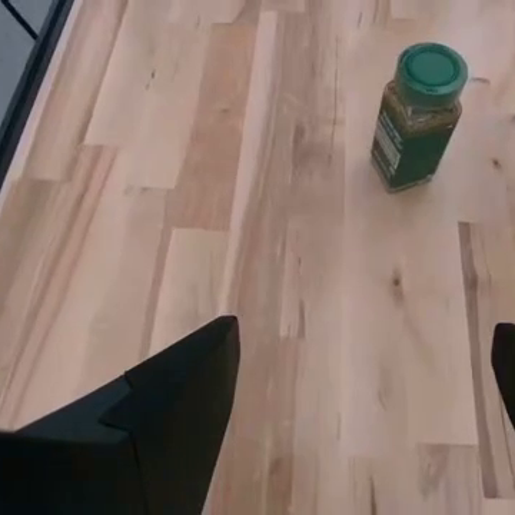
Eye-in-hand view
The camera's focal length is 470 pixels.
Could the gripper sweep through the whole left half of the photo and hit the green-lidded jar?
No
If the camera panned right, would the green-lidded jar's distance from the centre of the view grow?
No
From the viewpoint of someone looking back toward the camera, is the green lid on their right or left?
Left
